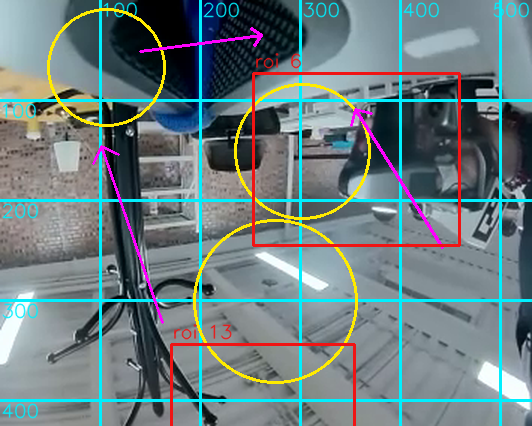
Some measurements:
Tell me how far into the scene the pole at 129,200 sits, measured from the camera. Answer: 32 cm.
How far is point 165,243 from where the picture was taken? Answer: 328 cm.
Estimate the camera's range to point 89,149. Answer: 239 cm.
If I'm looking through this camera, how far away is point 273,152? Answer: 421 cm.
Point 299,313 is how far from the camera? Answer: 288 cm.
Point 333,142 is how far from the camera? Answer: 269 cm.
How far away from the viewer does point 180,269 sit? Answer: 306 cm.
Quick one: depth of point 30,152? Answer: 190 cm.
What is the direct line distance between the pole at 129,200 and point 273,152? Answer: 405 cm.
